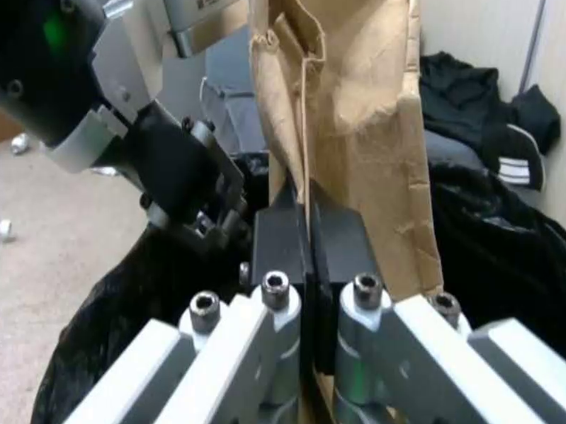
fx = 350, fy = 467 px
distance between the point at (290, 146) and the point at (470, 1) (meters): 1.293
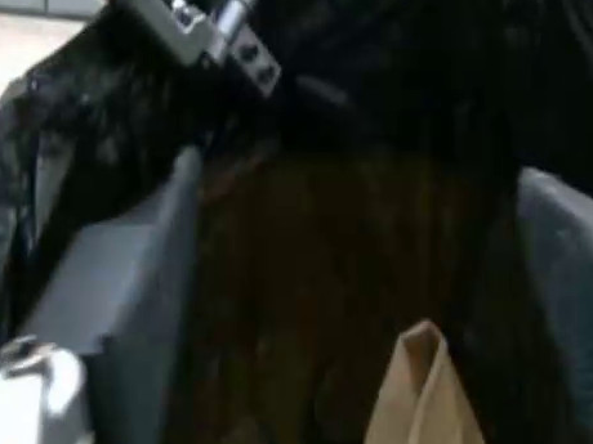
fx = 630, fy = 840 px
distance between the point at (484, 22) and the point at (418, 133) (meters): 0.038
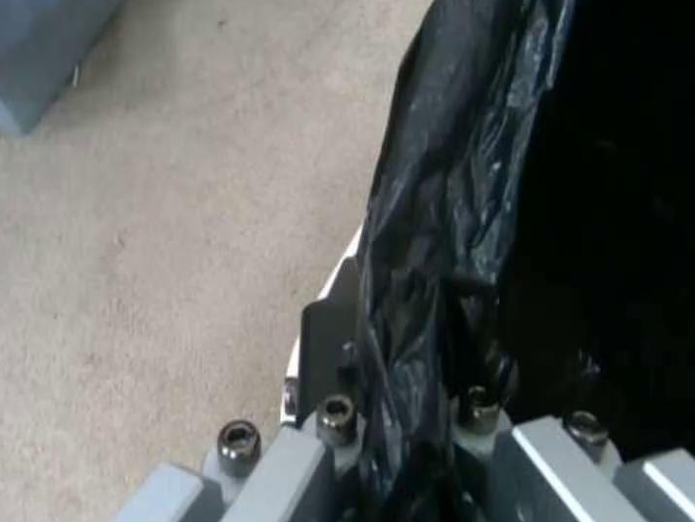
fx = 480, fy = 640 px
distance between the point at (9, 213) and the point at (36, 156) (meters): 0.058
